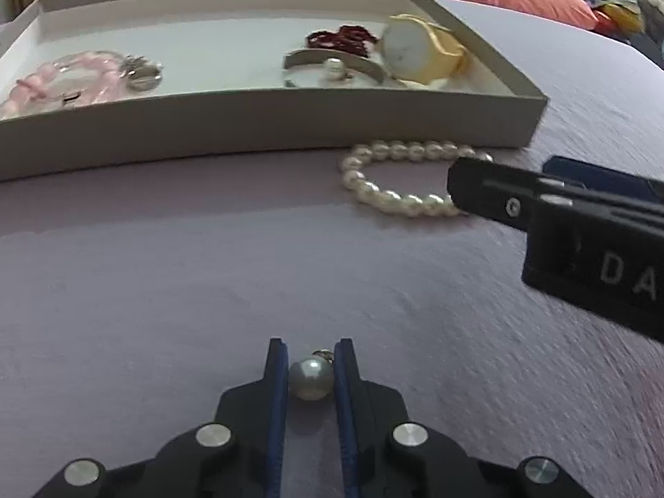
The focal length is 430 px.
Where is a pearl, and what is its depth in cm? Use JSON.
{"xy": [310, 375], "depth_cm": 11.9}
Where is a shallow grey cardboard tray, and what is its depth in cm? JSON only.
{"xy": [173, 126], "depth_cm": 16.9}
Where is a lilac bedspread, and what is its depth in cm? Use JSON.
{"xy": [50, 340], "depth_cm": 12.3}
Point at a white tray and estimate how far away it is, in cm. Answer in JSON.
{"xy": [220, 34], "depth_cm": 27.9}
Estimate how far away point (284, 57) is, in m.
0.261
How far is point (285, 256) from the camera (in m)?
0.157
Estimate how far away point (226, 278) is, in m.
0.148
